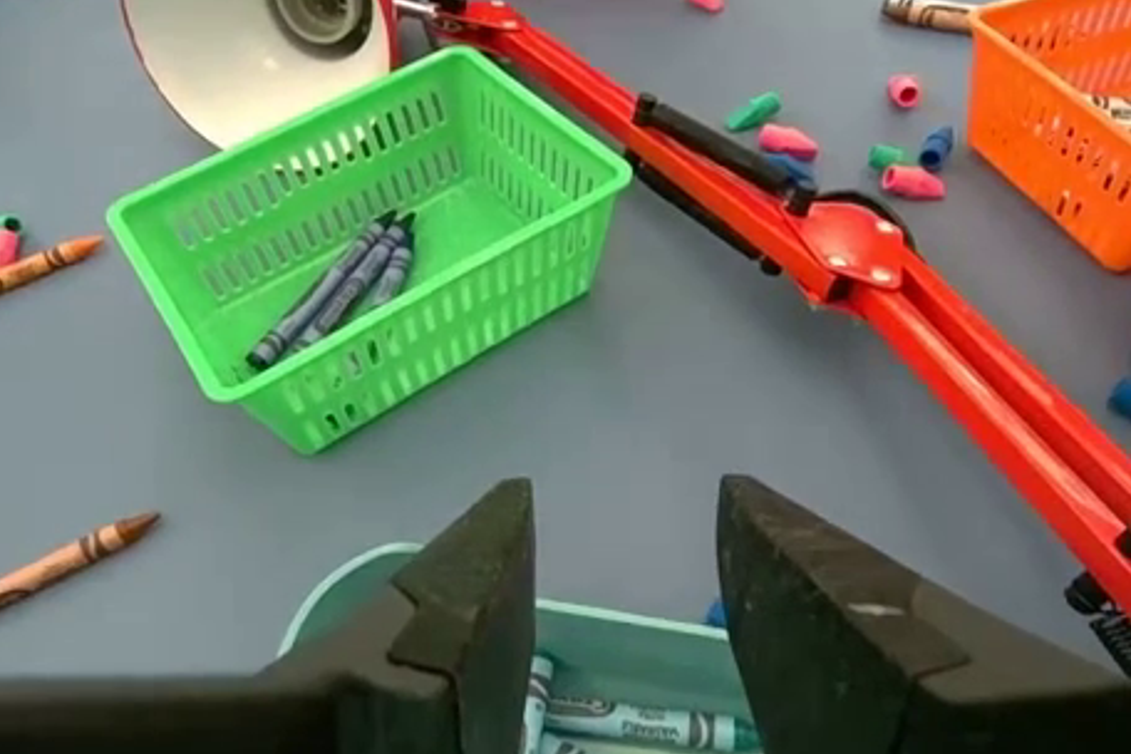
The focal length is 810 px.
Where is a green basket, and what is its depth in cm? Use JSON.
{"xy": [442, 145], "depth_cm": 34.0}
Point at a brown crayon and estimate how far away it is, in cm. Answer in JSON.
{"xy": [117, 534], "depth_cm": 25.9}
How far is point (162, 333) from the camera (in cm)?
32.0
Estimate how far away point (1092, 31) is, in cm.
32.7
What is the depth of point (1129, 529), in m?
0.182
